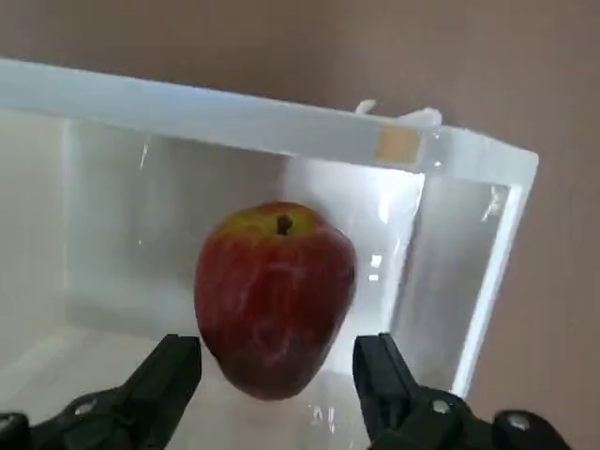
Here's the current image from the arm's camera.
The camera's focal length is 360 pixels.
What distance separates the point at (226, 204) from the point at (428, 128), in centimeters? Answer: approx 13.7 cm
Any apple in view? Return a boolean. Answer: true
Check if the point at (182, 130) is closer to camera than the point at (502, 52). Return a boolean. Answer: true
